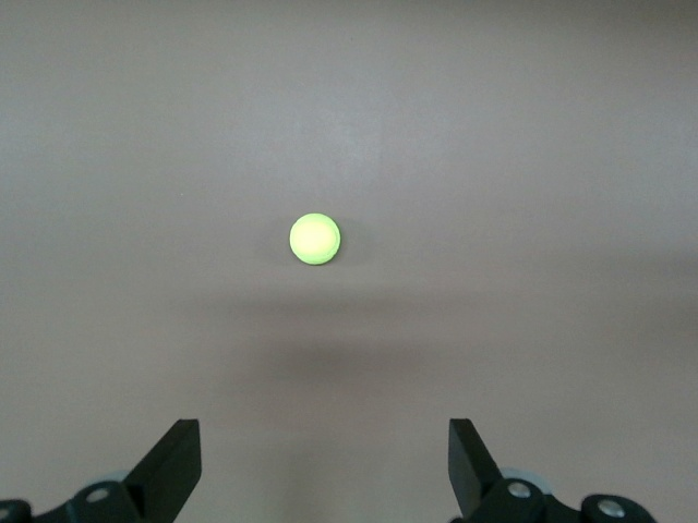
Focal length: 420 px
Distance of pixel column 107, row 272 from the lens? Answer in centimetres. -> Looks like 58.1 cm.
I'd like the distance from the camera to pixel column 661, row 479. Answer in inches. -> That's 25.5 in.
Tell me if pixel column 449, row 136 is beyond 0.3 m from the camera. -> Yes.
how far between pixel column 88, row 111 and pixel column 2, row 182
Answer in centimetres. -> I'd say 15.3 cm.
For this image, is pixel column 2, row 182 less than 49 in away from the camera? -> Yes.
